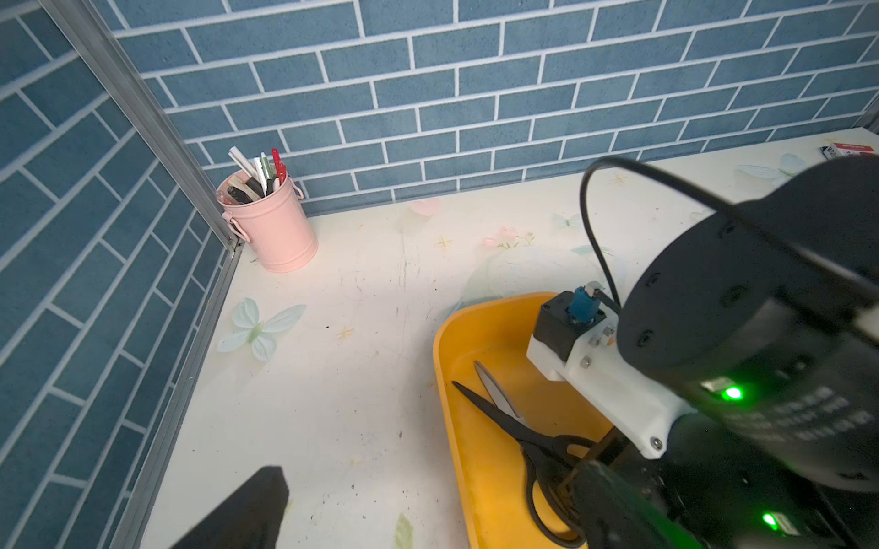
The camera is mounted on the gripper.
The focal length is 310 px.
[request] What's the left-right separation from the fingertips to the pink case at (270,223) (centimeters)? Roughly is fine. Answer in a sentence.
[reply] Measured sideways from the fingers, the position of the pink case at (270,223) is 22 cm to the left.
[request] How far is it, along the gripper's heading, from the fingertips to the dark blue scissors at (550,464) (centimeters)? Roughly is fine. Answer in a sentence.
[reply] In the pointing direction, the distance still to close between the jaws and the dark blue scissors at (550,464) is 11 cm.
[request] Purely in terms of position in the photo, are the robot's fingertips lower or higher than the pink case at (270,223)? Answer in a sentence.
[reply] In the photo, the robot's fingertips appear lower than the pink case at (270,223).
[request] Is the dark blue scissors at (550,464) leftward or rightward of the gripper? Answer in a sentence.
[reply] To reach the dark blue scissors at (550,464), the hand has to go right.
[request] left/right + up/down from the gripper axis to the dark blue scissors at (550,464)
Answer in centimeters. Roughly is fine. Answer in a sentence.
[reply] The in-plane displacement from the gripper axis to the dark blue scissors at (550,464) amounts to 10 cm to the right and 15 cm down.
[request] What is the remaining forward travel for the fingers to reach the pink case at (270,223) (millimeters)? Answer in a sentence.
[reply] The approach-axis offset between the TCP and the pink case at (270,223) is 358 mm.
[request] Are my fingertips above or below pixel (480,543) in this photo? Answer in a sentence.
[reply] The fingertips appear above pixel (480,543) in the photo.
